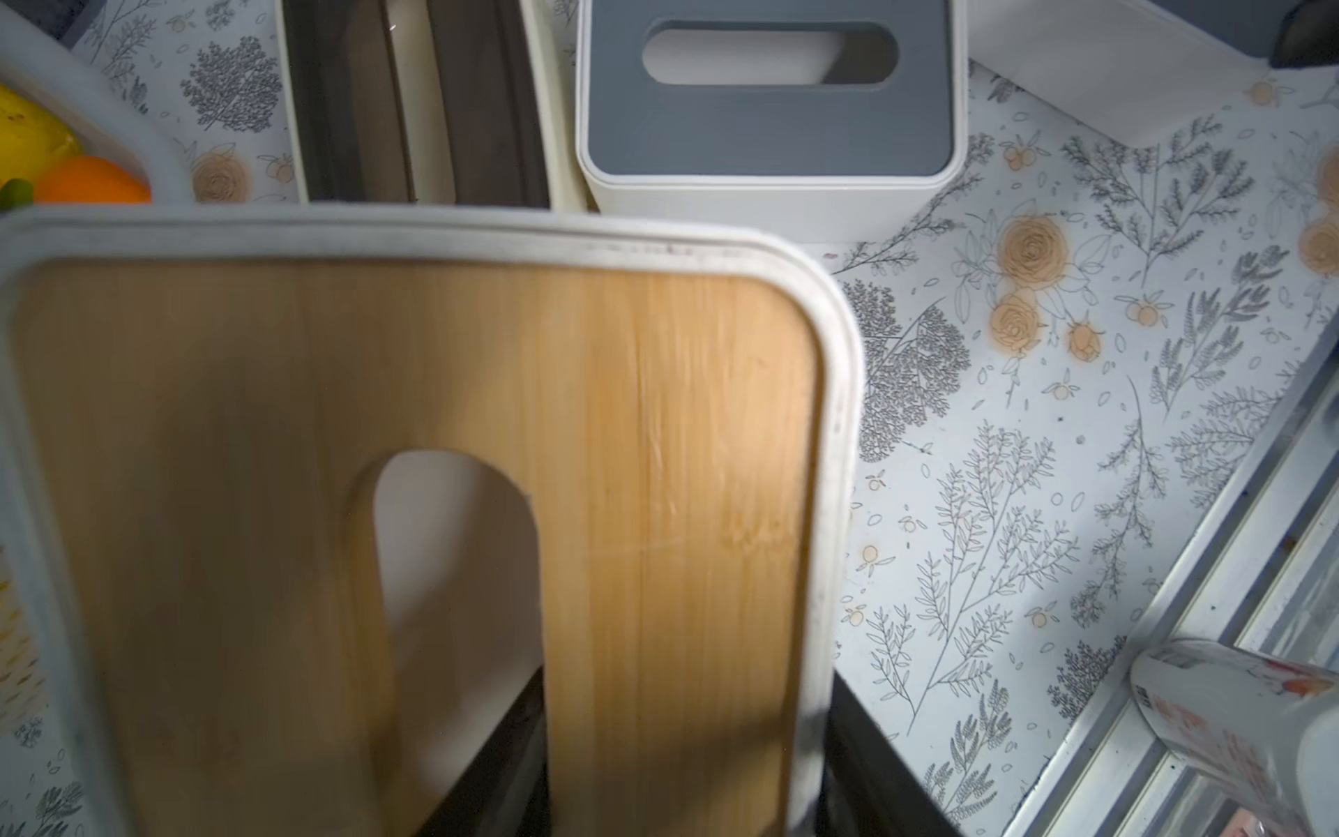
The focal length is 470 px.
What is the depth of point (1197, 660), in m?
0.227
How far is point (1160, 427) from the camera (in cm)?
26.0
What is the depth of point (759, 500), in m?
0.069
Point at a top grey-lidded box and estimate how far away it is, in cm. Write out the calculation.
Pixel: (657, 129)
Opposite edges: (588, 88), (952, 88)
Apparent size = 952 - 588 = 364 px
True size: about 16.8 cm
Depth = focal length * true size / apparent size = 470 * 16.8 / 364 = 21.7 cm
